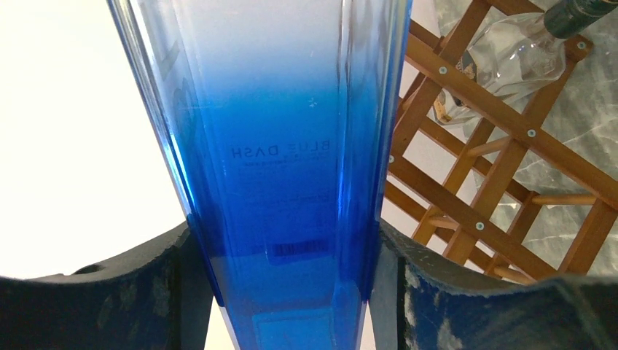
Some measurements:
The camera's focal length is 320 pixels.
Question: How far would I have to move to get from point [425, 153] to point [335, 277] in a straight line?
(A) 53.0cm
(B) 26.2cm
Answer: (A)

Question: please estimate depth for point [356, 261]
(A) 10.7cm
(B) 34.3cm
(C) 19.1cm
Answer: (A)

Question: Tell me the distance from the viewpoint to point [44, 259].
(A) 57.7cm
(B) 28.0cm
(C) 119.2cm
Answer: (A)

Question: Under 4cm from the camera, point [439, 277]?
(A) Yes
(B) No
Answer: (B)

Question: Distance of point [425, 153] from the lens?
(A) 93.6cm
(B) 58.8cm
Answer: (B)

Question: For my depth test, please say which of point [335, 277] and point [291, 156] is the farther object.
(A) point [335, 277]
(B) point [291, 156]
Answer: (A)

